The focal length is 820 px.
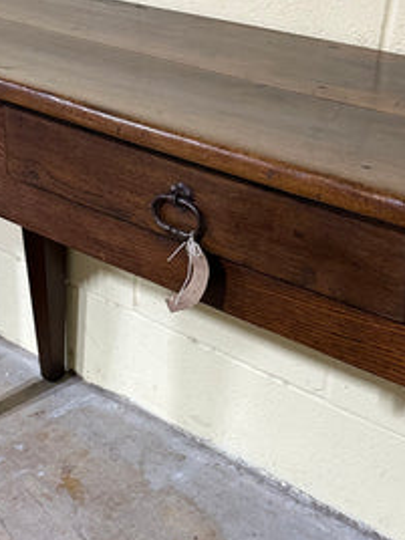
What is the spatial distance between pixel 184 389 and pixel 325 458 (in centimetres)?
34

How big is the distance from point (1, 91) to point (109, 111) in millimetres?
160

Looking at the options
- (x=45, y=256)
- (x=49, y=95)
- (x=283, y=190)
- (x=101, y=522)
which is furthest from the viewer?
(x=45, y=256)

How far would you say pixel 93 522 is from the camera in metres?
1.44

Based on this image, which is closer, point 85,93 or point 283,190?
point 283,190

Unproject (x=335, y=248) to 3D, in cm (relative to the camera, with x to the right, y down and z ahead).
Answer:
(12, -2, 74)

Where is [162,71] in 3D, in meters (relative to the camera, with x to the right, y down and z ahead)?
(-0.05, -0.23, 1.00)

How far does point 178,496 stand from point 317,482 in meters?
0.27

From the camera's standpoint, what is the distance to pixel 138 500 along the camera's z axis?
4.94 ft

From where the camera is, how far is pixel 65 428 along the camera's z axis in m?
1.71

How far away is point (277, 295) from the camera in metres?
0.81

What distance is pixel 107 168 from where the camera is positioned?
34.6 inches

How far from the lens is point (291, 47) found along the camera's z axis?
1.20 m

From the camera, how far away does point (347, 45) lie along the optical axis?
1.25 m

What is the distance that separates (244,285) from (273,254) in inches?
2.5

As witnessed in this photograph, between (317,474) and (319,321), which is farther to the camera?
(317,474)

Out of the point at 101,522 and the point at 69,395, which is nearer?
the point at 101,522

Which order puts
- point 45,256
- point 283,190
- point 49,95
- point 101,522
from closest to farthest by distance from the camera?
point 283,190
point 49,95
point 101,522
point 45,256

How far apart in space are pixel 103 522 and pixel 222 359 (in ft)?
1.26

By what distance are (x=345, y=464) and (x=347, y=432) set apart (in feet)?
0.22

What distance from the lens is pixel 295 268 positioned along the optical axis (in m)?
0.77

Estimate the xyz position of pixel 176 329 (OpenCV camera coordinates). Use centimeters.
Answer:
(-5, 12, 163)

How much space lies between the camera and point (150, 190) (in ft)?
2.79
